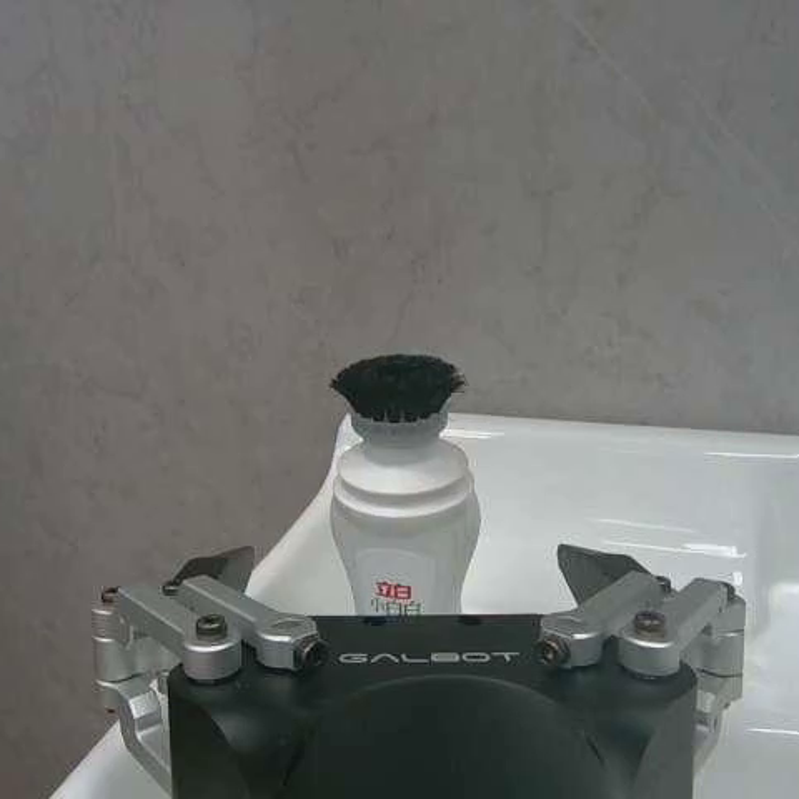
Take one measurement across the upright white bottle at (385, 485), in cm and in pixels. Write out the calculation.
Real size ≈ 3.8 cm
Opposite edges: (333, 485), (473, 485)
Apparent size = 473 − 333 = 140 px
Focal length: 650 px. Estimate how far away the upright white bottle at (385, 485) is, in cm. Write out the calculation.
Distance from the camera = focal length × real size / apparent size = 650 × 3.8 / 140 = 17.6 cm
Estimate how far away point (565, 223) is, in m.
0.32
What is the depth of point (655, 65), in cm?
28.9
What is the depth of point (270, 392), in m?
0.41
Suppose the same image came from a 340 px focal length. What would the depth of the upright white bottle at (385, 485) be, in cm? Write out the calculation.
Distance from the camera = focal length × real size / apparent size = 340 × 3.8 / 140 = 9.2 cm
